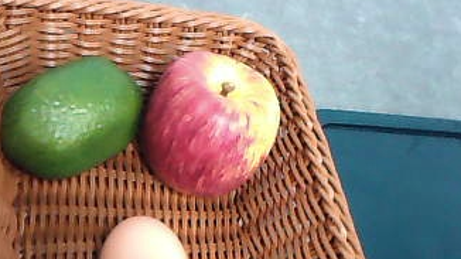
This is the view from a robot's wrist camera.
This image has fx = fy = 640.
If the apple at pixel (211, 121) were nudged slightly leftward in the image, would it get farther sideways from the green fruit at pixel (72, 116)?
no
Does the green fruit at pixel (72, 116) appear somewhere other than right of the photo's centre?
yes
